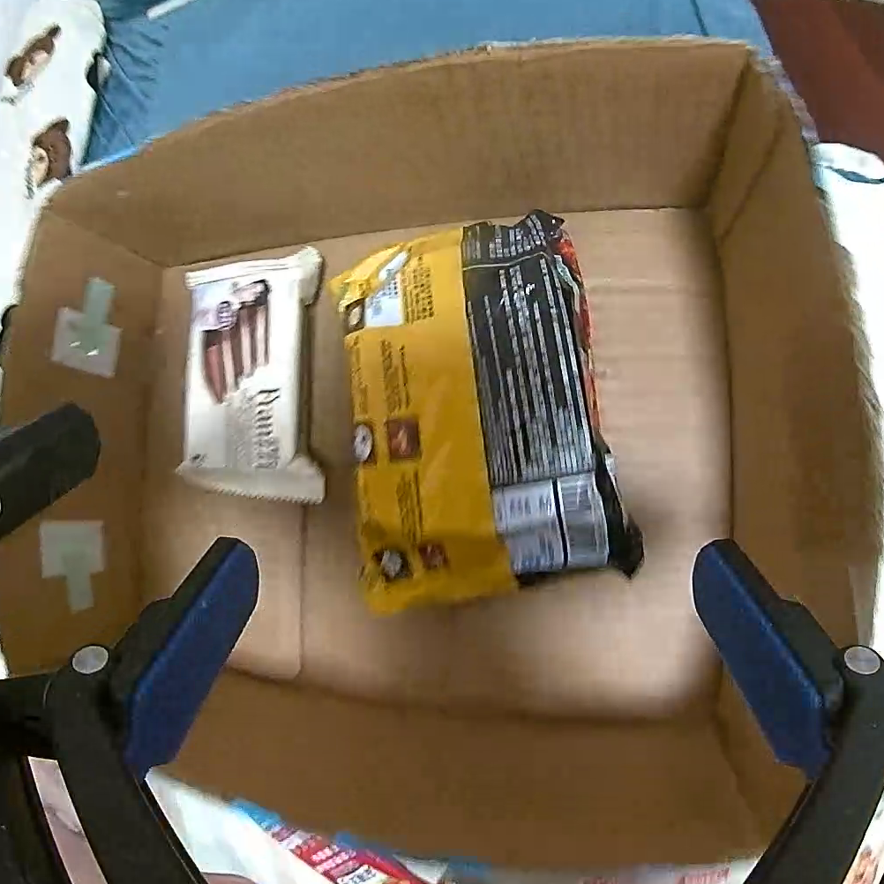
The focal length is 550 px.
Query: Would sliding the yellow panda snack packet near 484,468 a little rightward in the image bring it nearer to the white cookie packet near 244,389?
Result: no
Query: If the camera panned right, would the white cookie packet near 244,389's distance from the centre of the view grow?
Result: yes
